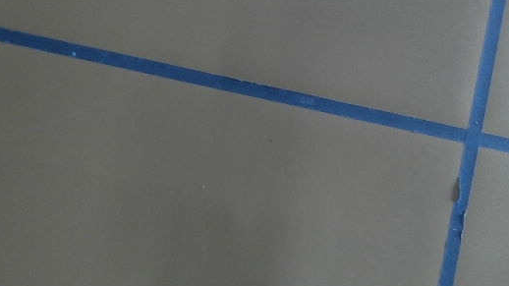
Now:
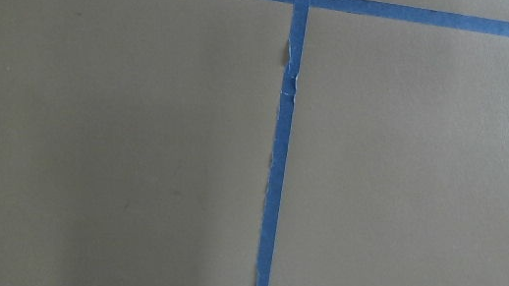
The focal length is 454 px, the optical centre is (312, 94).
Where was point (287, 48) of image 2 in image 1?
[457, 185]
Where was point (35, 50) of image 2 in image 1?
[228, 172]
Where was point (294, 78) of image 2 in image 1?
[462, 214]
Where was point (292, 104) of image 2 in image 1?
[459, 239]
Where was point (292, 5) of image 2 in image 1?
[463, 144]
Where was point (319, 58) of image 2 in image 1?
[487, 196]
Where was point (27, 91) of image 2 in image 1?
[216, 210]
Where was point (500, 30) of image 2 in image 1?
out of view
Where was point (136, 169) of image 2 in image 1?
out of view
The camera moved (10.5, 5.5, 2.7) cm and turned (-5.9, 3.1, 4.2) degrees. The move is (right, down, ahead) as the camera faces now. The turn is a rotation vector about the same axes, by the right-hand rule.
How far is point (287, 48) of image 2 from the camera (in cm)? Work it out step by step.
Same point in image 1: (457, 185)
Lens distortion: small
Without the rotation = (457, 185) rotated by (5.9, -3.1, -4.2) degrees = (433, 127)
Parallax in x = 433 − 287 = 146 px
Pixels from centre = 433 − 312 = 121 px
Depth = (focal length × move right − pixels from centre × move ahead) ÷ parallax = (454 × 10.5 − 121 × 2.7) ÷ 146 = (4767 − 326.7) ÷ 146 = 4440.3 ÷ 146 = 30.4 cm
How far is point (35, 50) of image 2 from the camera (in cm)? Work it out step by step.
Same point in image 1: (228, 172)
Lens distortion: small
Without the rotation = (228, 172) rotated by (5.9, -3.1, -4.2) degrees = (208, 132)
Parallax in x = 208 − 35 = 173 px
Pixels from centre = 208 − 312 = -104 px
Depth = (focal length × move right − pixels from centre × move ahead) ÷ parallax = (454 × 10.5 − (-104) × 2.7) ÷ 173 = (4767 − (-280.8)) ÷ 173 = 5047.8 ÷ 173 = 29.2 cm
